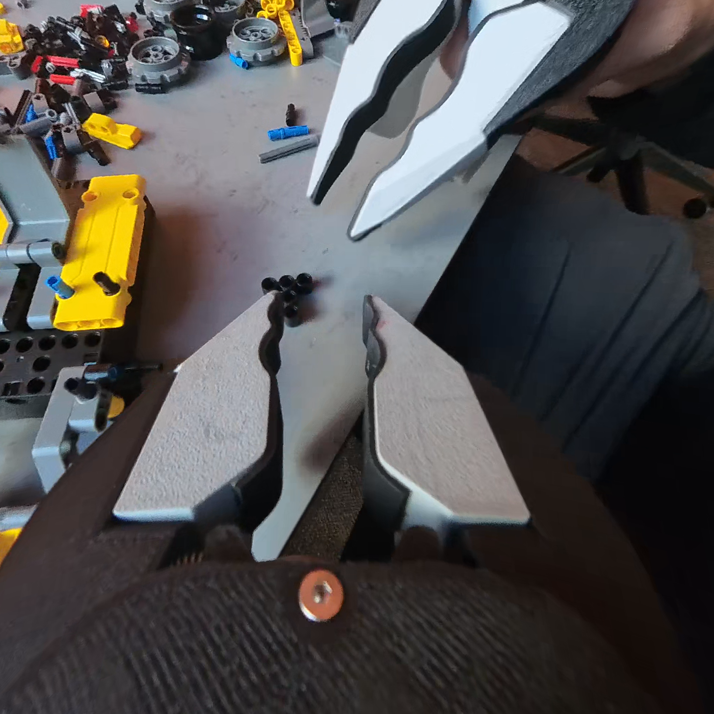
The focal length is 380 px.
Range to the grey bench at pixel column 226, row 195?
19.4 centimeters or so.
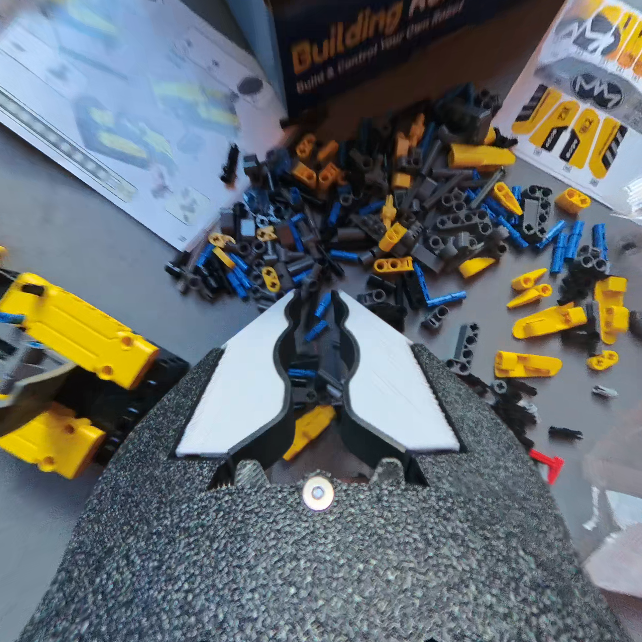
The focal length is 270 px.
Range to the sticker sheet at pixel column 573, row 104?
17.2 centimeters or so.
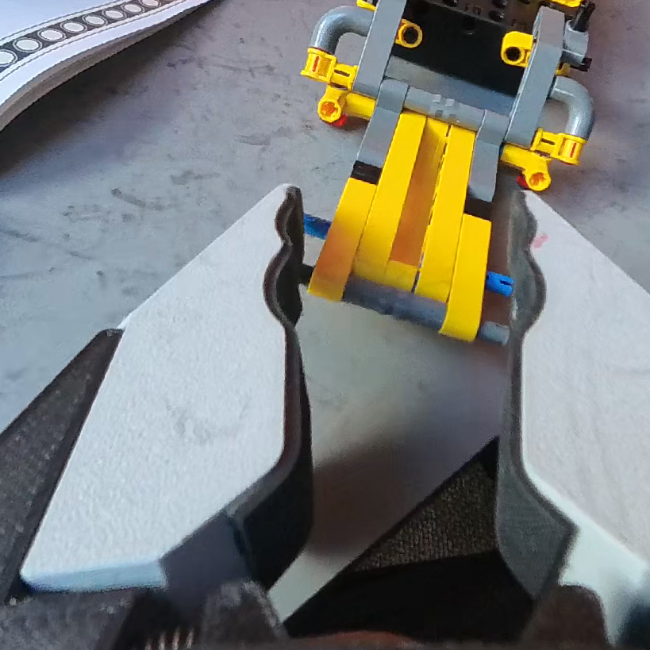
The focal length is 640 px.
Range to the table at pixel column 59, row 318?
15.6 centimeters or so.
